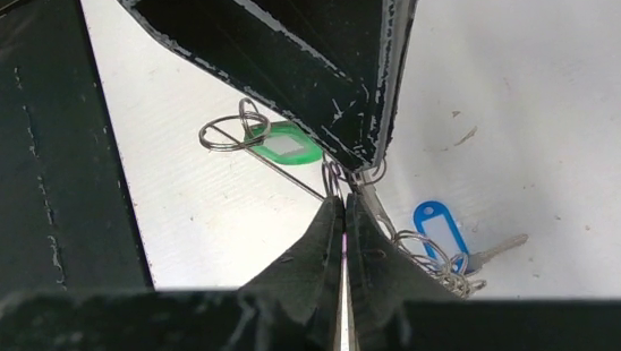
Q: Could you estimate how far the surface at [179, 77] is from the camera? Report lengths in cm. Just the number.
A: 36.7
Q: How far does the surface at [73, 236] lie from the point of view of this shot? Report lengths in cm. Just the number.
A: 37.7
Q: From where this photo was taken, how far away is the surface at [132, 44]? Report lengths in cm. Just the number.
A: 38.5
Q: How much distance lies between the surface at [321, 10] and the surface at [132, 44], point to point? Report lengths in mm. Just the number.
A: 317
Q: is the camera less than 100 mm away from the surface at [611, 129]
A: nope
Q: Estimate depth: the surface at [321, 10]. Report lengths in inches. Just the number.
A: 4.3
